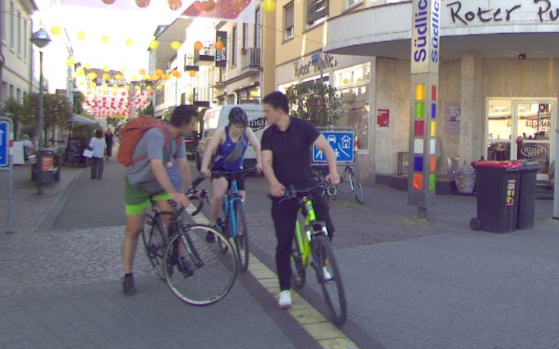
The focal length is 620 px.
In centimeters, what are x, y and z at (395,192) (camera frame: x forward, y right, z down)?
(1481, 282, 43)

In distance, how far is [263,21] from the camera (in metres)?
29.7

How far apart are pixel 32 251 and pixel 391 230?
472 centimetres

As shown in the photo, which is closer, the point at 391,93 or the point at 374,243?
the point at 374,243

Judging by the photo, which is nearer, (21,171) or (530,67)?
(530,67)

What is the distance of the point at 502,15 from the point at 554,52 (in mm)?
4079

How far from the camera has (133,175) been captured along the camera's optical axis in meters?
5.64

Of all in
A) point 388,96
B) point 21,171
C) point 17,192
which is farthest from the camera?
point 21,171

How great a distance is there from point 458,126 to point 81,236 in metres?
11.7

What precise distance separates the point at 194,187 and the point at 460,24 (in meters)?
9.48

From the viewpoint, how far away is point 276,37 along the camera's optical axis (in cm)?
2742

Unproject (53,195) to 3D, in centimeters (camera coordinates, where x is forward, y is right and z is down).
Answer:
(1397, -479, 42)

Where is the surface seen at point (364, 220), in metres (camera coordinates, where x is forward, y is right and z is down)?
(10.08, 1.40, 0.73)

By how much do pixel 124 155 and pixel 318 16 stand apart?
60.6 feet

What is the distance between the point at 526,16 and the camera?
12492 millimetres

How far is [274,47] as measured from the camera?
29.7 metres

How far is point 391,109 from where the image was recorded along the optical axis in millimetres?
17320

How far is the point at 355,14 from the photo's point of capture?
50.2 feet

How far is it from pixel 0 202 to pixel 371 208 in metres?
7.01

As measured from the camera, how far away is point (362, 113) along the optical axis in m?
22.7

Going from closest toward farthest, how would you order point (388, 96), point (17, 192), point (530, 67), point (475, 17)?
point (475, 17) < point (17, 192) < point (530, 67) < point (388, 96)

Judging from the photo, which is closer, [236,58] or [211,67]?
[236,58]

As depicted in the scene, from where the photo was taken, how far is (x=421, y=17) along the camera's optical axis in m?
10.4
